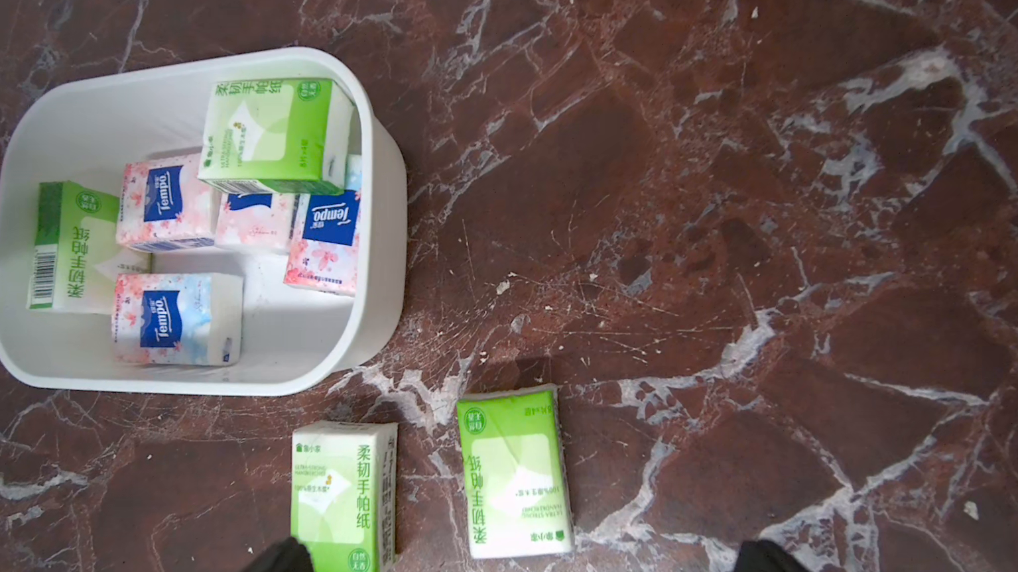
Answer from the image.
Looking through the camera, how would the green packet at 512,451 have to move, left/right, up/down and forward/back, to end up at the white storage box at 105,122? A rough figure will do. Left: 26 centimetres, up: 18 centimetres, forward: 6 centimetres
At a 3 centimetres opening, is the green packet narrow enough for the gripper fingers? No
